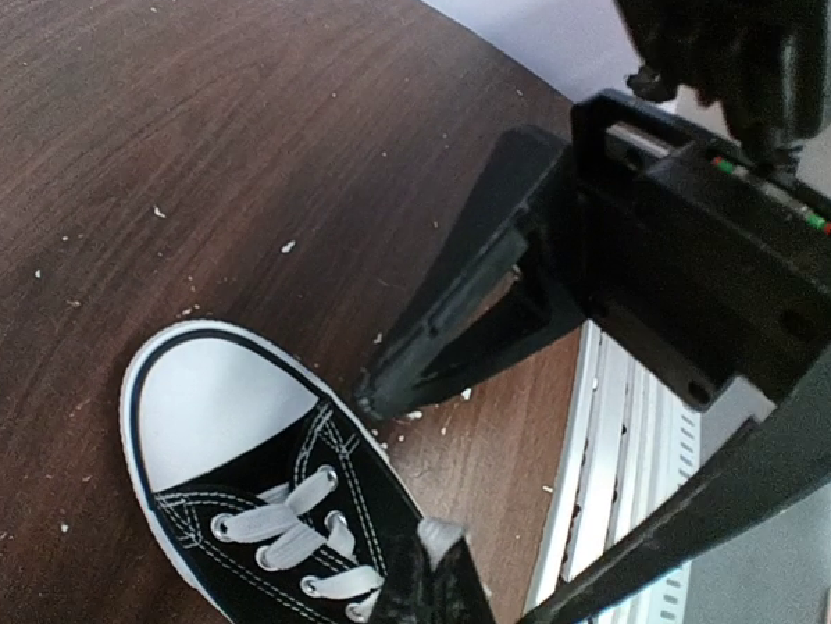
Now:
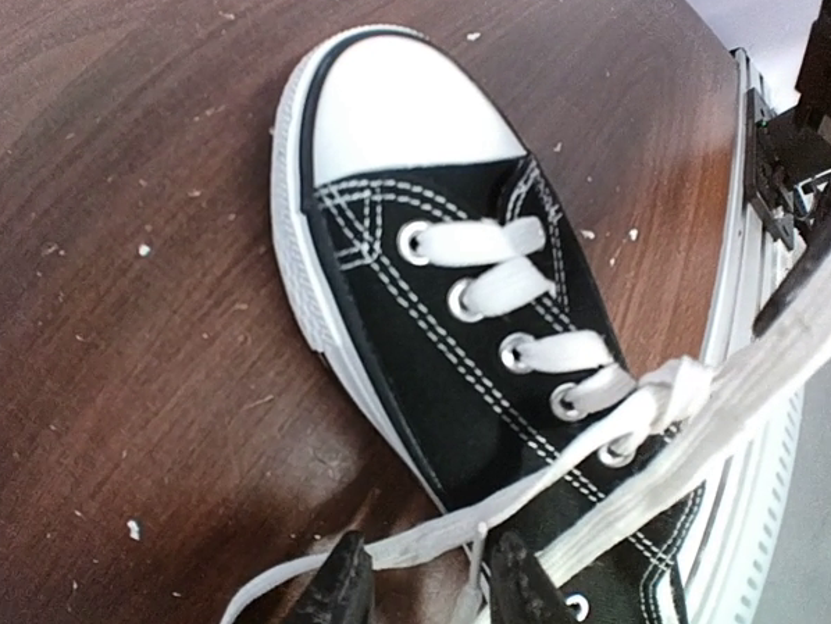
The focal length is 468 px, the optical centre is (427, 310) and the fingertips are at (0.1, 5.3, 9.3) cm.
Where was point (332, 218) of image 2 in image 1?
[168, 516]
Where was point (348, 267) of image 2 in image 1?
[187, 547]
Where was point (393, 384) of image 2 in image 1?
[237, 613]
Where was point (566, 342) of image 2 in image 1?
[342, 579]
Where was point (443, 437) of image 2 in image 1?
out of view
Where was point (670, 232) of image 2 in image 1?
[511, 373]
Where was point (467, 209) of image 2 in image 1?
[252, 498]
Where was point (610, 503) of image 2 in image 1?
out of view
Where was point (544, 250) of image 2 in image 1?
[337, 488]
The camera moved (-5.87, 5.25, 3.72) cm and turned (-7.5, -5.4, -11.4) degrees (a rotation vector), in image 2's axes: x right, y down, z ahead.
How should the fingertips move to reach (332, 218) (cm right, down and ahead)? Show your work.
Match in image 1: (168, 516)
Lens distortion: too large to triangulate
Depth by eye ~ 10.1 cm
Right of the camera = (x - centre x) * depth / focal length = (332 - 427) * 10.1 / 468 = -2.1 cm
Down from the camera = (y - centre y) * depth / focal length = (218 - 310) * 10.1 / 468 = -2.0 cm
From the fingertips = (right, down, depth) - fingertips = (-2.1, -2.0, 10.1) - (0.1, 5.3, 9.3) = (-2.2, -7.3, 0.8) cm
Would closing now pinch that exact spot? no
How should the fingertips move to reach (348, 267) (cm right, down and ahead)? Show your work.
Match in image 1: (187, 547)
Lens distortion: too large to triangulate
Depth by eye ~ 10.1 cm
Right of the camera = (x - centre x) * depth / focal length = (348 - 427) * 10.1 / 468 = -1.7 cm
Down from the camera = (y - centre y) * depth / focal length = (267 - 310) * 10.1 / 468 = -0.9 cm
From the fingertips = (right, down, depth) - fingertips = (-1.7, -0.9, 10.1) - (0.1, 5.3, 9.3) = (-1.8, -6.2, 0.8) cm
Would closing now pinch that exact spot? no
